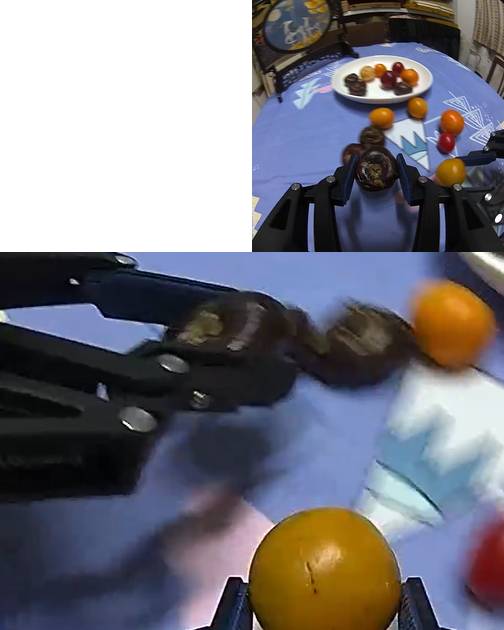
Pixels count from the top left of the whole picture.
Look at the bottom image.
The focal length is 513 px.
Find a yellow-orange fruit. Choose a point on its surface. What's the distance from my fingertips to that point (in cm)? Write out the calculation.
Where the fingertips would meet: at (330, 604), depth: about 12.9 cm
Yellow-orange fruit: at (325, 584), depth: about 10.7 cm
Forward = object depth - fingertip depth = 10.7 - 12.9 = -2.2 cm
Right of the fingertips: about -0.1 cm
Down from the fingertips: about -1.1 cm
Distance = sqrt(forward^2 + right^2 + down^2) = sqrt((-2.2)^2 + (-0.1)^2 + (-1.1)^2) = 2.5 cm
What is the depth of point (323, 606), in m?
0.106
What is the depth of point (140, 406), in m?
0.110
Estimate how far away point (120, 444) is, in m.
0.094
